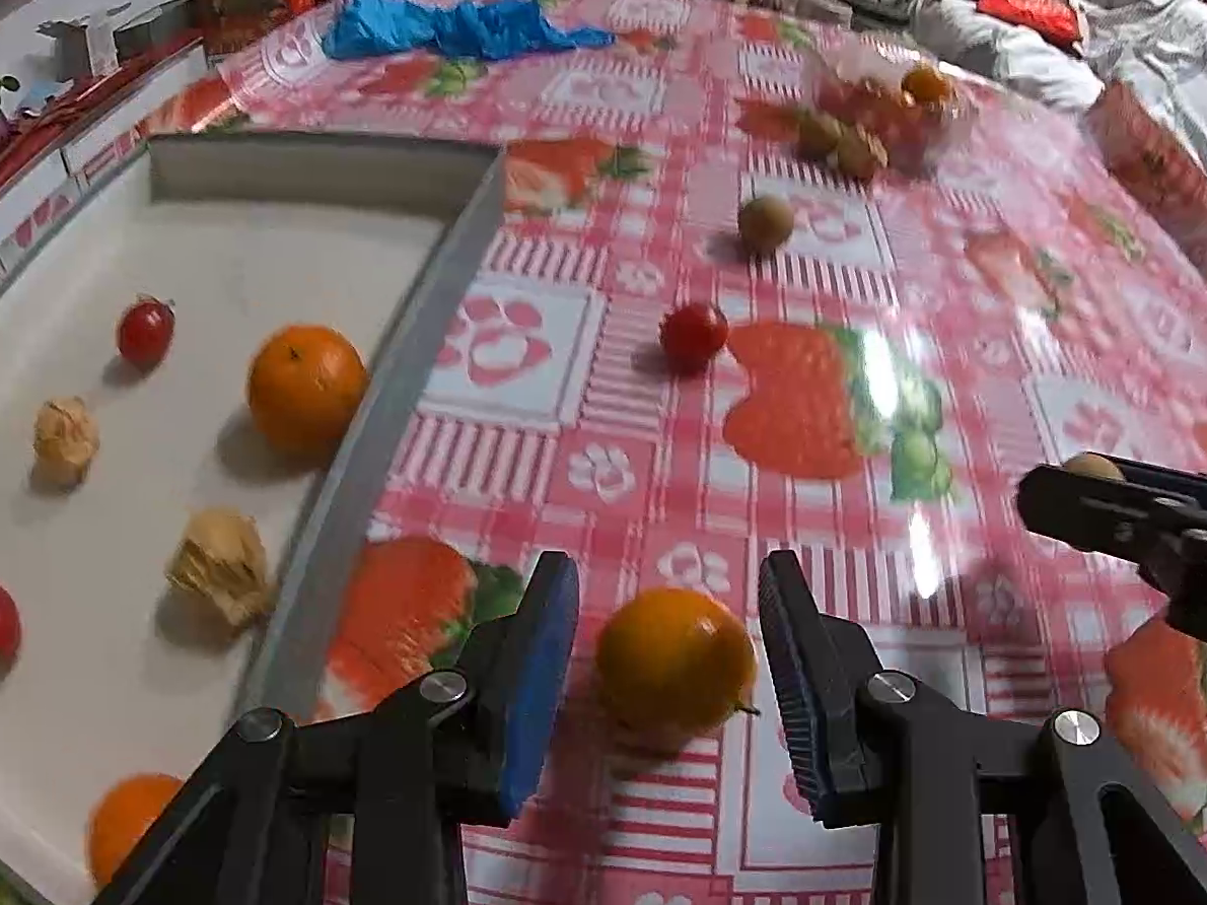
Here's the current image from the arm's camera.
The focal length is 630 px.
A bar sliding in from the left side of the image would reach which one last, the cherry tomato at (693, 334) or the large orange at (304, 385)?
the cherry tomato

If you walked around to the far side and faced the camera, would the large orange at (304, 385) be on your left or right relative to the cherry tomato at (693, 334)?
right

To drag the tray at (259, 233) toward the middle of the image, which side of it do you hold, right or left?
right

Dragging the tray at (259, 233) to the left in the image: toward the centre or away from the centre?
away from the centre

